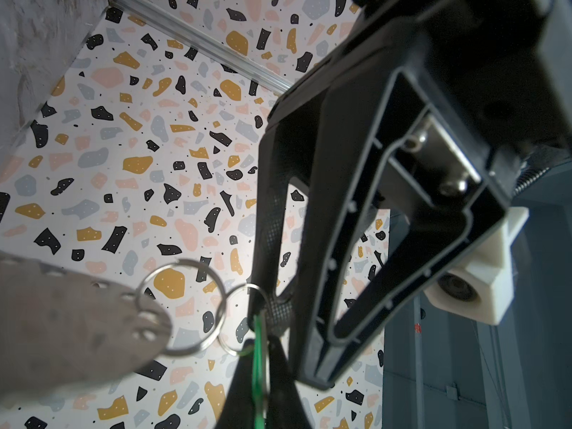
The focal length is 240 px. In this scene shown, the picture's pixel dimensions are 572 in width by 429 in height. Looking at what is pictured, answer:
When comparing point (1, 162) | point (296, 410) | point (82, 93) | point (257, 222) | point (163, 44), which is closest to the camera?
point (296, 410)

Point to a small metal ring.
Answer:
(246, 319)

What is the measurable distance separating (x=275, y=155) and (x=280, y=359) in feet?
0.23

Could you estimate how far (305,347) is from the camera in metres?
0.07

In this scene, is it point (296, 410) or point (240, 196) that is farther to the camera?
point (240, 196)

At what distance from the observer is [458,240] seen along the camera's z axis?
7.7 cm

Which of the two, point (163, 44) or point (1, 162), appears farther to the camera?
point (163, 44)

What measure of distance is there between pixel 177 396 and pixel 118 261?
270 mm

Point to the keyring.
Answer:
[219, 319]

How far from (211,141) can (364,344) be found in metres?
0.61

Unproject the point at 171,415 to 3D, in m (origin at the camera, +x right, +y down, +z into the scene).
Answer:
(-0.216, 0.352, 0.432)

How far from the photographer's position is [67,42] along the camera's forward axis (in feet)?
1.38

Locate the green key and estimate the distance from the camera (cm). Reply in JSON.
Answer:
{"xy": [259, 371], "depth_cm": 7.3}

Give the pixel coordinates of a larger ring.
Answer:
[180, 308]

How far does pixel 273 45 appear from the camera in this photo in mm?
647

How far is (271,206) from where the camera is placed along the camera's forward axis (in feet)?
0.31

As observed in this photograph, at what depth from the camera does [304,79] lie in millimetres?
94

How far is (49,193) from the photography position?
1.353 ft

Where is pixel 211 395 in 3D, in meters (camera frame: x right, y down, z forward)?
(-0.153, 0.341, 0.474)

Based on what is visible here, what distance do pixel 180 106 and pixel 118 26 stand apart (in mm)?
232

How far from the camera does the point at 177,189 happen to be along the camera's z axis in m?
0.53
